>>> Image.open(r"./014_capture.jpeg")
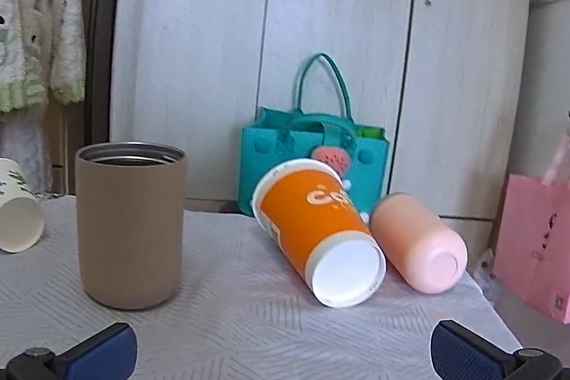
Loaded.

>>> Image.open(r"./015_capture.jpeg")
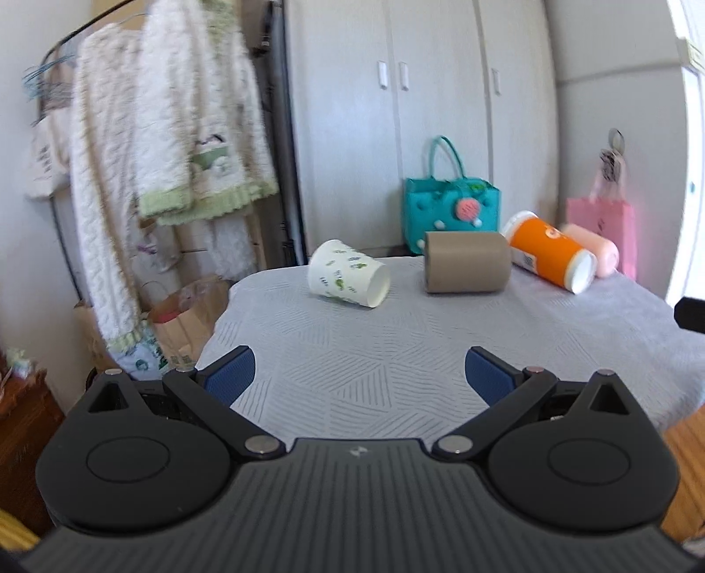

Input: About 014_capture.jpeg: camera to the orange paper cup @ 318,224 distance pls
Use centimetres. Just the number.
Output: 34
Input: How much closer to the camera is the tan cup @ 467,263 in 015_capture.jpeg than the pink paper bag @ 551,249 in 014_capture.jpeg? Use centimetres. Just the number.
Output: 46
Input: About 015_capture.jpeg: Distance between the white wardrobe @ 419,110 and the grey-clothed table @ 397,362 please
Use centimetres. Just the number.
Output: 96
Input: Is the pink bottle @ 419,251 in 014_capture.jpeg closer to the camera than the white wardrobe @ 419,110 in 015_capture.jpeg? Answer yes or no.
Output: Yes.
